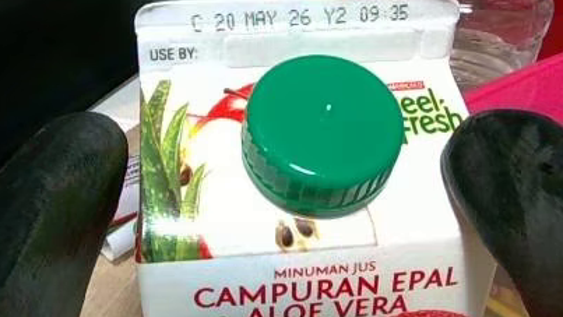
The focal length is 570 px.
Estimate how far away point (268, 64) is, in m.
0.114
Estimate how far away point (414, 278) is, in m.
0.097
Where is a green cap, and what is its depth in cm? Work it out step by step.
Position in the image: (323, 124)
Edge pixels: (323, 56), (323, 217)
Span in pixels = 217 - 56 = 161 px
Real span ~ 2.8 cm
Distance = focal length * real span / span in pixels = 570 * 2.8 / 161 = 9.9 cm
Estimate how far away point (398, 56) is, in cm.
11.6
